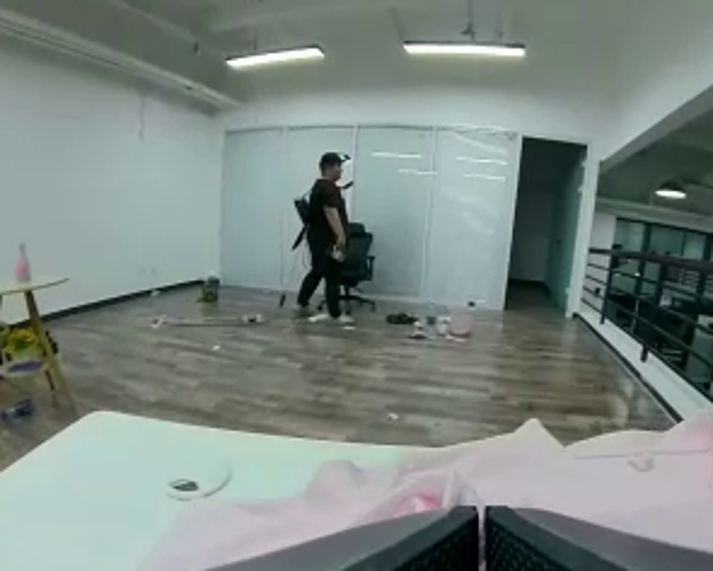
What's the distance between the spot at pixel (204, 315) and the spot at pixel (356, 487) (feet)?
13.2 ft

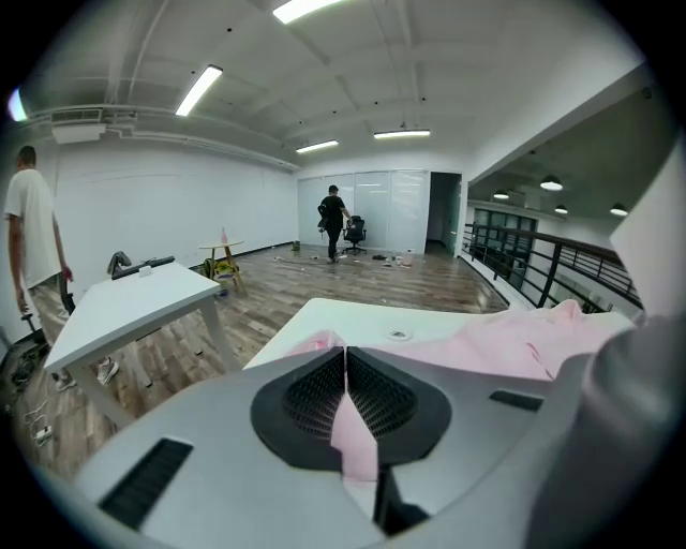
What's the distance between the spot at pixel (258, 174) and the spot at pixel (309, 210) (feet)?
6.6 ft

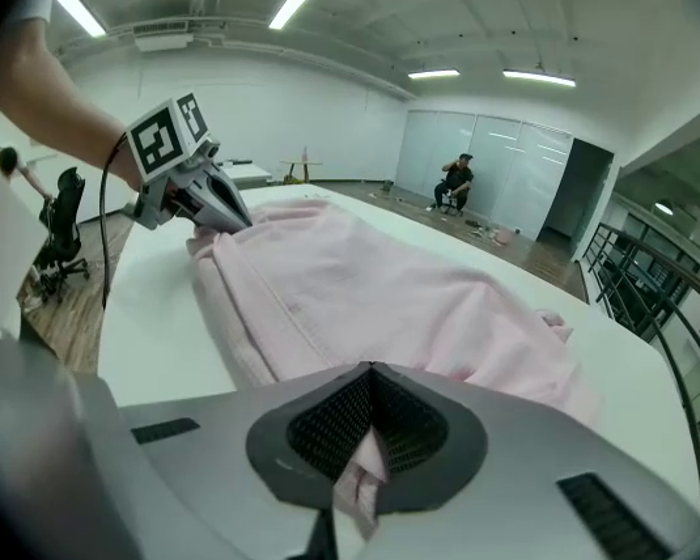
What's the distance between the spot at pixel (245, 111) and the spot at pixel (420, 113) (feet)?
14.6 ft

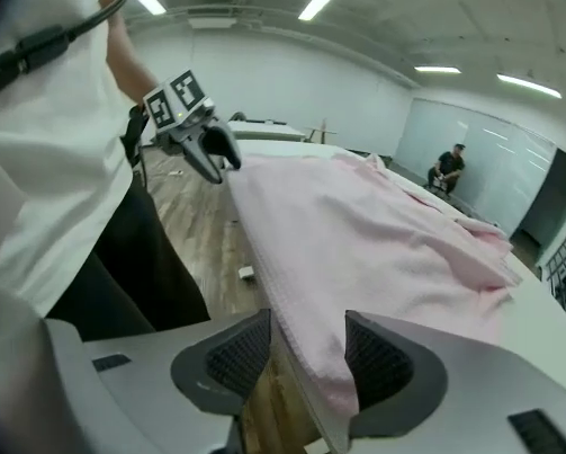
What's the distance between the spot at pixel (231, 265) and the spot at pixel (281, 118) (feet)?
13.6 ft

